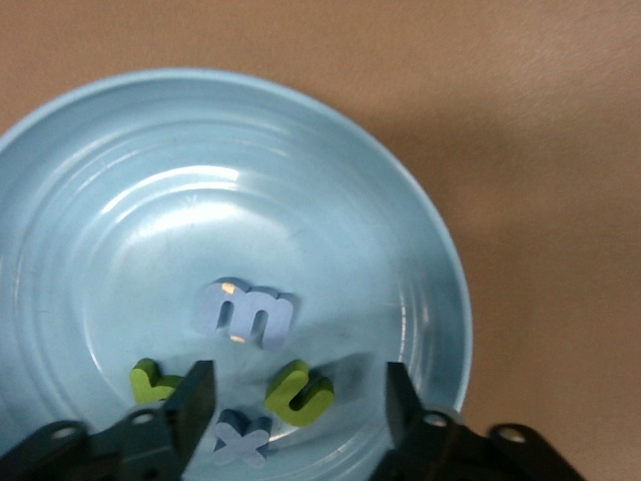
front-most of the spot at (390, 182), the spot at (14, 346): spot at (390, 182)
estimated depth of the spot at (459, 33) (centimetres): 14.4
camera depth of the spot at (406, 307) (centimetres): 15.7
